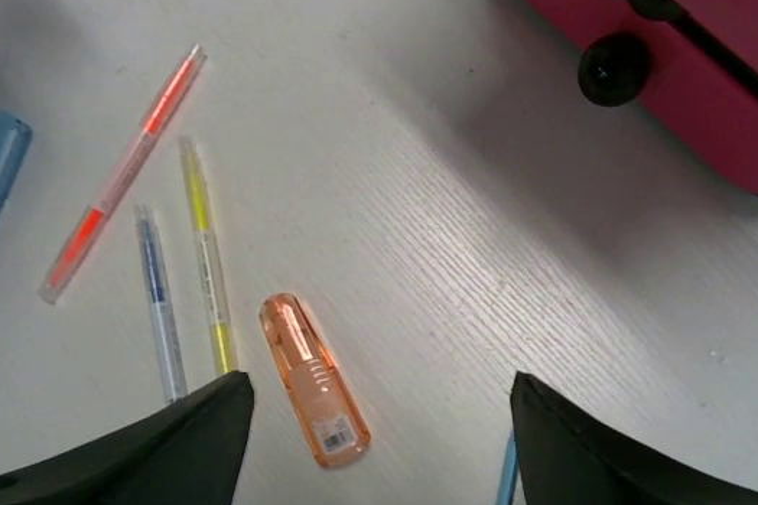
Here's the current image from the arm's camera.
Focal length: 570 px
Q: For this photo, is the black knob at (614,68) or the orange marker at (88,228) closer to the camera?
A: the black knob
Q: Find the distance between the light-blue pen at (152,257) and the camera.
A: 28.3 centimetres
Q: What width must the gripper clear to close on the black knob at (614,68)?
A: 2.9 centimetres
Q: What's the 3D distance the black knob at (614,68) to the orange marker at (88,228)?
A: 26.3 centimetres
